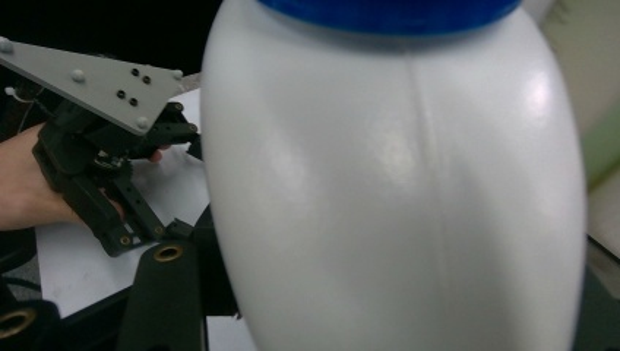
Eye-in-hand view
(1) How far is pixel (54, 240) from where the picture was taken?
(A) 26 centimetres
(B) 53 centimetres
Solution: (A) 26 centimetres
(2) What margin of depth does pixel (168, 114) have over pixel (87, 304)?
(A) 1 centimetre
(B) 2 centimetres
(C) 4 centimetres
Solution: (C) 4 centimetres
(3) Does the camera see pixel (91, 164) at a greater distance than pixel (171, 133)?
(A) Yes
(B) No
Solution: (B) No
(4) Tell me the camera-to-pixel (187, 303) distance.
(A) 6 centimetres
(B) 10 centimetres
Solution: (A) 6 centimetres
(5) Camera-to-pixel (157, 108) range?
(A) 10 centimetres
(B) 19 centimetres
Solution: (B) 19 centimetres
